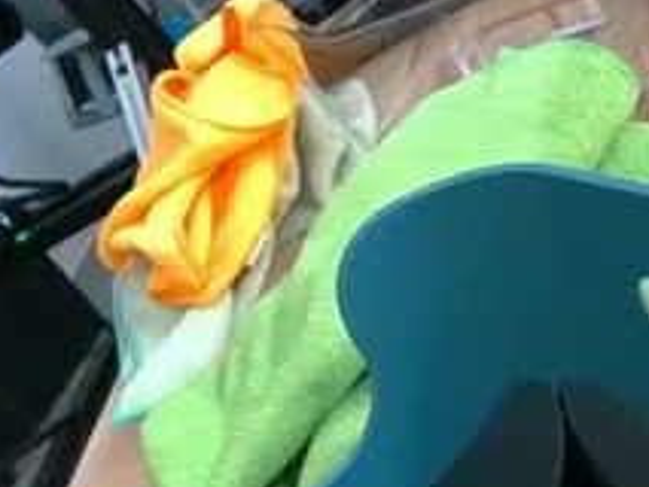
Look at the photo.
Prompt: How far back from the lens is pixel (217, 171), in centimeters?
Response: About 54.5 cm.

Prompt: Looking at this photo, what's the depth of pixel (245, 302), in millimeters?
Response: 533 mm.

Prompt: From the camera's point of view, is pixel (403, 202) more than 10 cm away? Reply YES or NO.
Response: YES

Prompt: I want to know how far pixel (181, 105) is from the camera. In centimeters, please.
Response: Estimated at 55.8 cm.

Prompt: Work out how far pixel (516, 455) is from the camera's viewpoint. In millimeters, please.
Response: Roughly 81 mm from the viewpoint.

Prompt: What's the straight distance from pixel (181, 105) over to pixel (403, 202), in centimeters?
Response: Roughly 35.4 cm.

